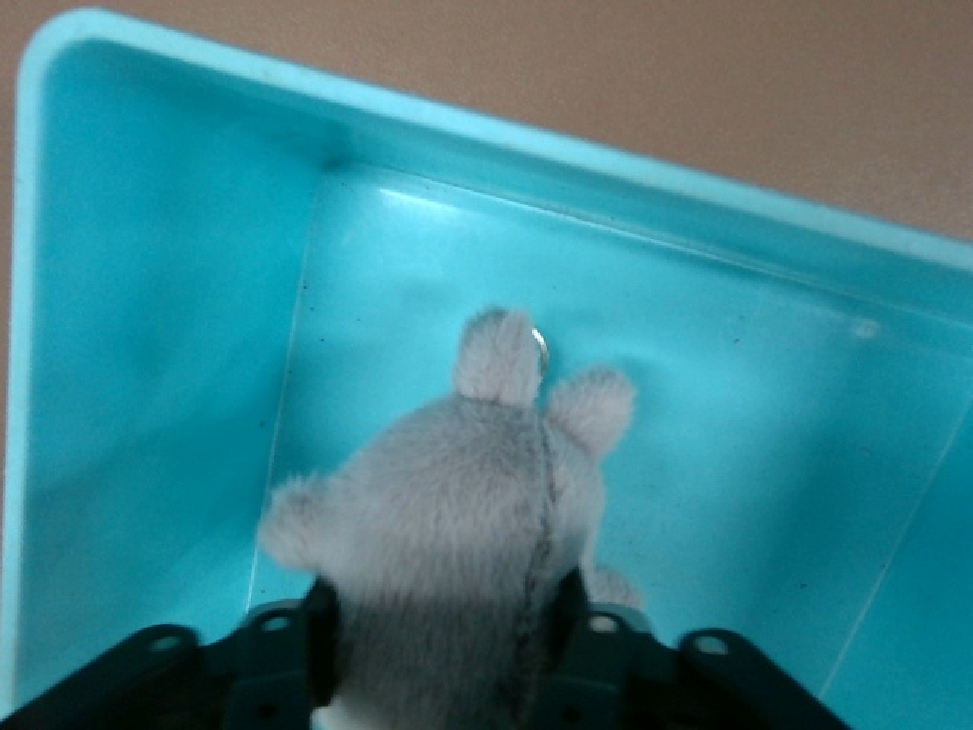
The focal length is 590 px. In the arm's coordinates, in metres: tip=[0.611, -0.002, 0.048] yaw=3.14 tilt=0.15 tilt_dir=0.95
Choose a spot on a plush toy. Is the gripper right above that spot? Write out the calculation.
Plush toy: at (455, 517)
Spot straight below the gripper: (454, 594)
Error right in the picture ≈ 0.006 m
Error up in the picture ≈ 0.038 m
Picture right, in the arm's axes = (cos(yaw), sin(yaw)) = (cos(3.14), sin(3.14)) = (-1.000, 0.002)
Picture up, in the arm's axes = (-sin(yaw), cos(yaw)) = (-0.002, -1.000)
Move = error right × picture right + error up × picture up = 0.006 × (-1.000, 0.002) + 0.038 × (-0.002, -1.000) = (-0.006, -0.038) m
New position = tip + move = (0.611, -0.002) + (-0.006, -0.038) = (0.605, -0.040) m
Distance to move = √((-0.006)² + (-0.038)²) = 0.038 m
Lined up (within 0.02 m)? 0.038 ≥ 0.02, so no
